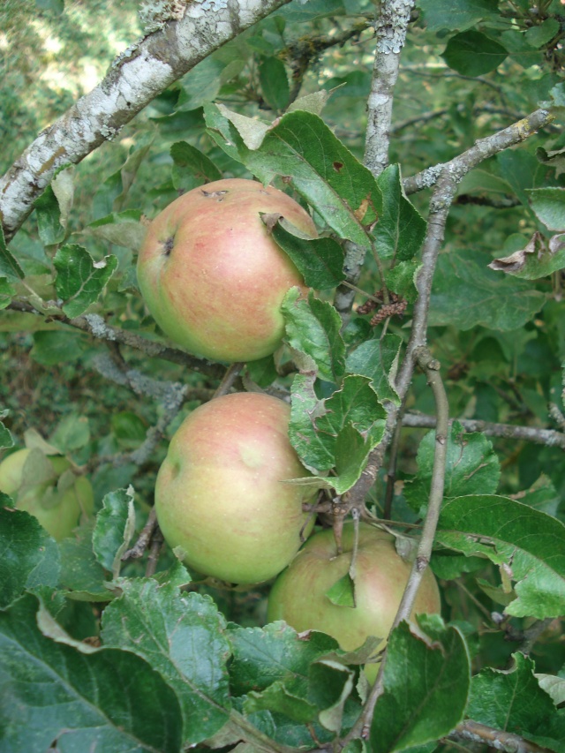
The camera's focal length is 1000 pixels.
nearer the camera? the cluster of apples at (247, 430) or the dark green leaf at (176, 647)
The dark green leaf.

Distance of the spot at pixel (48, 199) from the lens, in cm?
42.8 cm.

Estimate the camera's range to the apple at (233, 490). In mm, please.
380 mm.

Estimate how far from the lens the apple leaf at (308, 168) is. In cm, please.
38.2 cm.

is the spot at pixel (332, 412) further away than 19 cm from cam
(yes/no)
Yes.

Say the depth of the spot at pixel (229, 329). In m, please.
0.403 m.

